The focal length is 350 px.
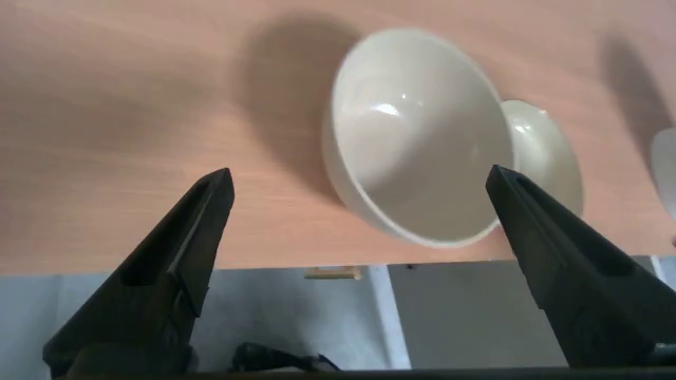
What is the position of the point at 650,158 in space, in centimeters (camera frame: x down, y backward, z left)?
(-5.1, -50.8, -46.6)

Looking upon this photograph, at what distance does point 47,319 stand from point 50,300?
0.039 metres

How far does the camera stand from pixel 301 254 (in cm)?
22.6

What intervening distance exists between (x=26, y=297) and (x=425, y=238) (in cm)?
71.6

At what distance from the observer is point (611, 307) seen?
70mm

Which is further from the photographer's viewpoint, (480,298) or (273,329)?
(273,329)

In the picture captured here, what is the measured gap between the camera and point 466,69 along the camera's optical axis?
0.817 ft

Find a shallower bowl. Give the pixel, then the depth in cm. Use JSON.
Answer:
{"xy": [544, 157], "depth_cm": 37.1}

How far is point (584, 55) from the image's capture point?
51.2 cm

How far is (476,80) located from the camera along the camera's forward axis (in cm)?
25.2

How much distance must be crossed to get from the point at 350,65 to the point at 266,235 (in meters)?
0.119

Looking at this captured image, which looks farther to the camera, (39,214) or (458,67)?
(458,67)

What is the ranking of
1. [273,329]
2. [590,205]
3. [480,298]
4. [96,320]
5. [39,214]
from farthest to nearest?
[273,329] > [480,298] > [590,205] > [39,214] > [96,320]

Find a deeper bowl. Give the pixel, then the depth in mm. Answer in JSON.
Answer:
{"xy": [417, 132], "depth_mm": 280}

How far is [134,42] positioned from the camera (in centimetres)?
21.6

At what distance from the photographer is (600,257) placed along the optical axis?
0.084 metres

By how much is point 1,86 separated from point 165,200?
10.0 centimetres

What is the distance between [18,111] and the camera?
0.179m

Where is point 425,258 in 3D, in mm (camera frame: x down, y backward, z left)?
(51, -270, -68)
